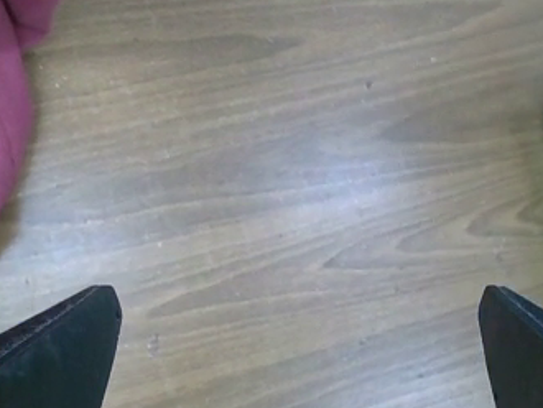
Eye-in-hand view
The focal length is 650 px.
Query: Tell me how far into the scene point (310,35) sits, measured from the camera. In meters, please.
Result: 0.381
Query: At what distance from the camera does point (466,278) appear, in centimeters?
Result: 37.5
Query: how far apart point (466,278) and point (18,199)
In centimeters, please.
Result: 25.2
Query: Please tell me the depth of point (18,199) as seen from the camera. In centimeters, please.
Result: 34.3
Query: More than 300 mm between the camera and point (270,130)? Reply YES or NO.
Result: YES
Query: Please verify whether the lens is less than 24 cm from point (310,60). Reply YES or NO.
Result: NO
